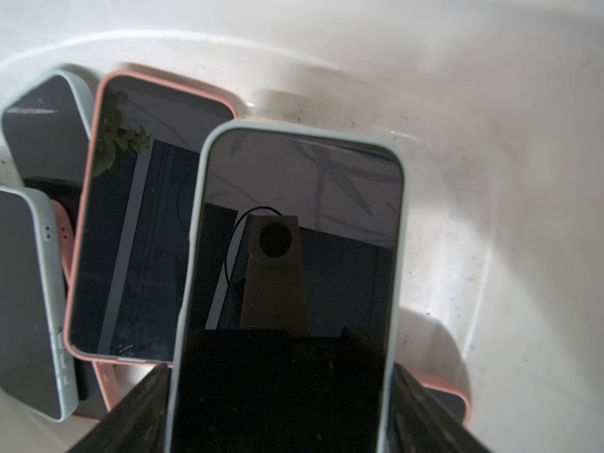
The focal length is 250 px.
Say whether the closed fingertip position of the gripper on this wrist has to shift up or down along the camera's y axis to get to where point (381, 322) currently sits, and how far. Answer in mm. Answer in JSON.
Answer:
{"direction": "up", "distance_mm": 22}

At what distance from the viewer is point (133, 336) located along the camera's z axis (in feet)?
0.451

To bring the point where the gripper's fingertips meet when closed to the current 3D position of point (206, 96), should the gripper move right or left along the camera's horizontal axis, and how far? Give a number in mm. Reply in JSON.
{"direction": "left", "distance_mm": 43}

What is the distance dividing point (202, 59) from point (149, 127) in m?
0.043

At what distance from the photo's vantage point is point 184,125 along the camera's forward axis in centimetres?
13.3

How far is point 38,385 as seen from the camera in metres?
0.153

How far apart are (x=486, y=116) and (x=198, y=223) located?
13.2 cm

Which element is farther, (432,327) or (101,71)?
(432,327)

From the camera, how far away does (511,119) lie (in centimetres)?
11.7

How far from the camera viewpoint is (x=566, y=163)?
0.110 m

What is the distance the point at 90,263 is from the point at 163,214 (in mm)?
46

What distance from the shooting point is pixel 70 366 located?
0.496ft

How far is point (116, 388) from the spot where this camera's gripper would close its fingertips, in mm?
151

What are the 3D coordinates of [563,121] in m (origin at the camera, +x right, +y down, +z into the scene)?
(0.093, -0.035, 0.102)

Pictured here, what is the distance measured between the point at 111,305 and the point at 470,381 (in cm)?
20.8

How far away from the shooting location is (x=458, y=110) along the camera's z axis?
128 mm

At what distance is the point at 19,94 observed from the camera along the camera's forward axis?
135 millimetres

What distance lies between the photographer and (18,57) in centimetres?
12.5

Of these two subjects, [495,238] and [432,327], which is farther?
[432,327]

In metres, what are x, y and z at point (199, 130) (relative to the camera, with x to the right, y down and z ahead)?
(-0.057, -0.049, 0.136)

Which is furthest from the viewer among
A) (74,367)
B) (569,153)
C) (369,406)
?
(74,367)

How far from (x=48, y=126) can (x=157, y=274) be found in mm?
104

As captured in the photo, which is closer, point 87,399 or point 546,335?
point 546,335

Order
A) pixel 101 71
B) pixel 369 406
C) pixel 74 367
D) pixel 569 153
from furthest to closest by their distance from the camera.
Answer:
pixel 74 367 → pixel 101 71 → pixel 569 153 → pixel 369 406

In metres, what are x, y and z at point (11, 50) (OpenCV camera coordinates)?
(-0.156, -0.088, 0.120)

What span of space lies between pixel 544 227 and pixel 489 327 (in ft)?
0.187

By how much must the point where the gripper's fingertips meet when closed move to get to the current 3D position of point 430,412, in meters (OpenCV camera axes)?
(0.044, -0.005, -0.023)
